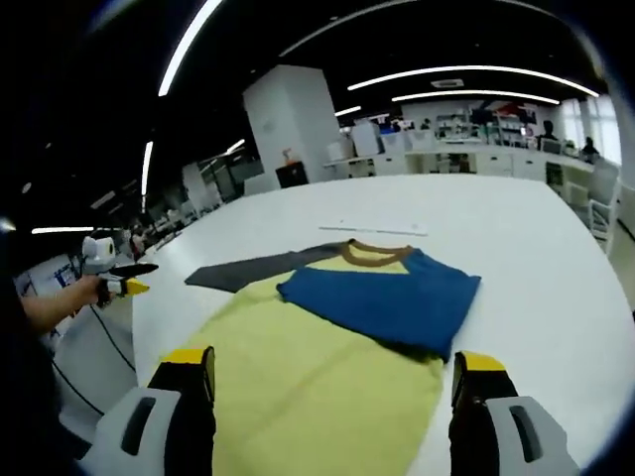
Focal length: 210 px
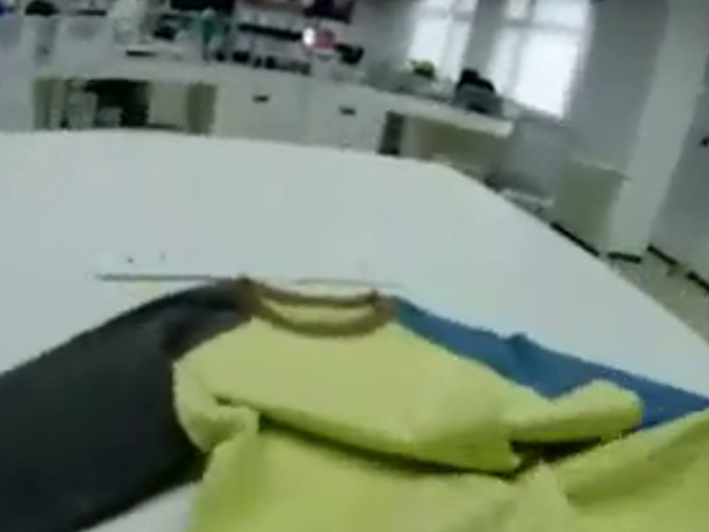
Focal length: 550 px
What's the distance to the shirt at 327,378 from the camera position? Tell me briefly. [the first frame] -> Close to 19.3 cm.
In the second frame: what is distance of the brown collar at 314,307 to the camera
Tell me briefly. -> Roughly 43.8 cm from the viewpoint.
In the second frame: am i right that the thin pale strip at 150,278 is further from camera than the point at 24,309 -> Yep
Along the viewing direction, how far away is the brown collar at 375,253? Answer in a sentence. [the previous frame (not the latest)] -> It's about 37.6 cm away.
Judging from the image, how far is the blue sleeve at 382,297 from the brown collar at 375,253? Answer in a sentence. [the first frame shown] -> My estimate is 12.3 cm.
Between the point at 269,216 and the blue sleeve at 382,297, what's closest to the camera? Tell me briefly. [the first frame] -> The blue sleeve at 382,297.
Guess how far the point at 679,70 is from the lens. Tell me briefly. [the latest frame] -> 377.0 cm.
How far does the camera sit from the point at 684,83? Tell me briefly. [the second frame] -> Estimated at 384.5 cm.
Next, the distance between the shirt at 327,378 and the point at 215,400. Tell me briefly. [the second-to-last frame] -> 14.4 cm
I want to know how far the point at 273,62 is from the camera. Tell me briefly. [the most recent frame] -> About 567.8 cm from the camera.
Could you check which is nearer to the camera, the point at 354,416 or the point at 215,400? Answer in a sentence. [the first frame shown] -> The point at 354,416 is closest.
